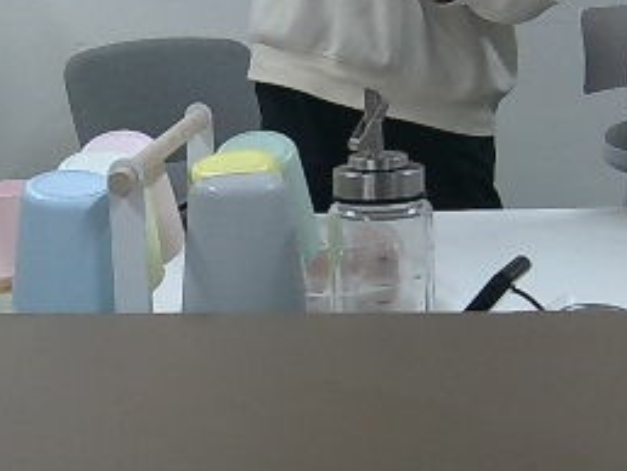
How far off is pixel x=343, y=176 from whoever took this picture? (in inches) around 24.8in
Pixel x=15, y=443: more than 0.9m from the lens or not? no
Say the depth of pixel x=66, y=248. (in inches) around 24.6in
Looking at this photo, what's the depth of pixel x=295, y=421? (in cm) around 45.0cm
